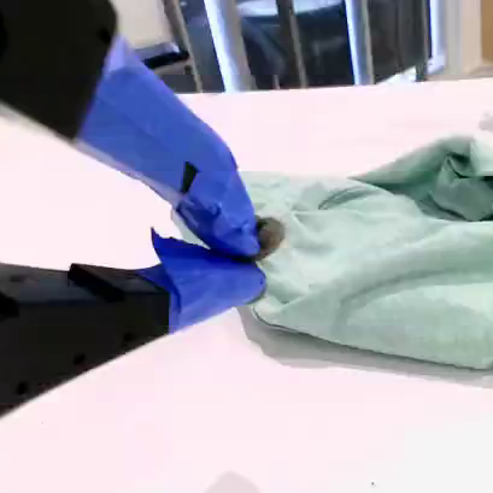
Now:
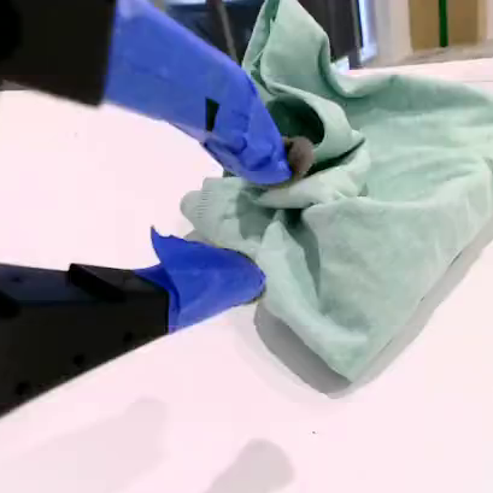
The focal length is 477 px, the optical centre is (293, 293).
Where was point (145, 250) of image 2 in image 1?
hidden
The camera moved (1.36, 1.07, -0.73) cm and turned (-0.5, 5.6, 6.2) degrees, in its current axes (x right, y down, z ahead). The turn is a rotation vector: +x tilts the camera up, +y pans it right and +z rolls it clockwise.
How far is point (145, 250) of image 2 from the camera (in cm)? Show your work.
Same point in image 1: hidden, so can't triangulate
Depth ≈ 33.1 cm
